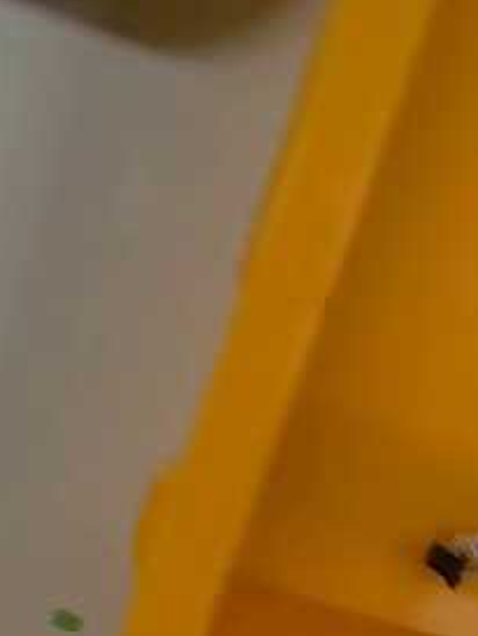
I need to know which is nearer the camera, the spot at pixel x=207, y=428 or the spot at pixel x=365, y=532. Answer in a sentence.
Comparing the spot at pixel x=207, y=428 and the spot at pixel x=365, y=532, the smaller distance from the camera belongs to the spot at pixel x=207, y=428.
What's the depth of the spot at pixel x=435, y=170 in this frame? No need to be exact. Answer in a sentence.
The spot at pixel x=435, y=170 has a depth from the camera of 24 cm.
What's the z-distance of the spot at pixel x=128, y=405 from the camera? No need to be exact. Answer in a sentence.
From the viewpoint of this photo, the spot at pixel x=128, y=405 is 23 cm away.
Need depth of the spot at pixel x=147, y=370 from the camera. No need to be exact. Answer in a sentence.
The camera sees the spot at pixel x=147, y=370 at a depth of 23 cm.
